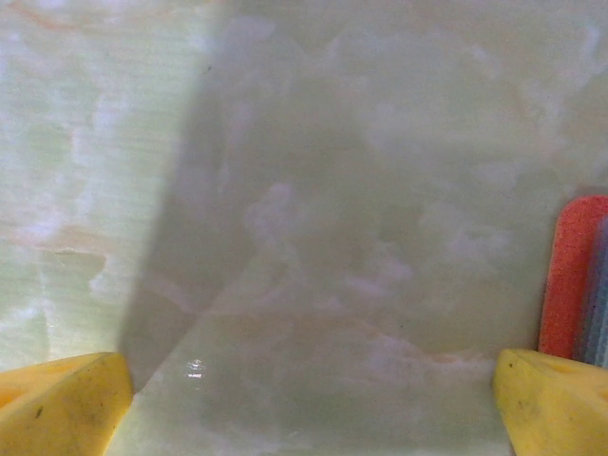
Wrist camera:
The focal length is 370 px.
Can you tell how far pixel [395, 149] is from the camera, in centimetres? Relative to the camera, pixel [395, 149] sits at a depth of 8.8 centimetres.
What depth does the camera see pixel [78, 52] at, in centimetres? The camera is separated from pixel [78, 52] by 8.5 centimetres.
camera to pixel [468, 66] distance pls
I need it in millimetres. From the viewpoint of this photo, pixel [468, 66] is 86 millimetres away.
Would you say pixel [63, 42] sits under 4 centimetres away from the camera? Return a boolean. false
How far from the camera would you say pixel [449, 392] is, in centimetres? Looking through the camera, pixel [449, 392] is about 9.4 centimetres away.
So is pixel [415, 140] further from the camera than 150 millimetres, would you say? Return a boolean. false
